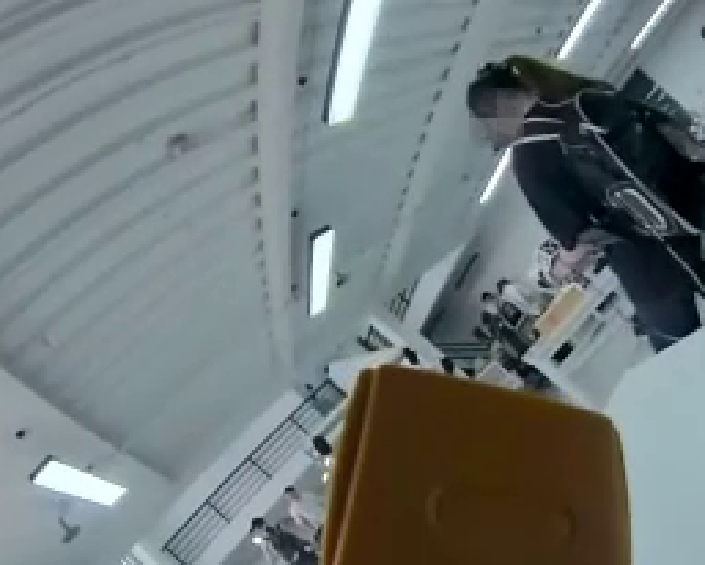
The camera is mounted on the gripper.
A string stretched from the point at (234, 459) to the point at (229, 289) would measure 3.10 meters.
Comparing the point at (116, 442) with the point at (547, 327), the nearer to the camera is the point at (547, 327).
Comparing the point at (234, 459) with the point at (229, 289), the object at greater depth is the point at (234, 459).
The distance from the camera to the point at (245, 500) comes out to 5.27 meters.
The camera depth at the point at (113, 286) is 2.62 meters.
The distance of the point at (204, 560) from the point at (113, 286) is about 4.28 meters.
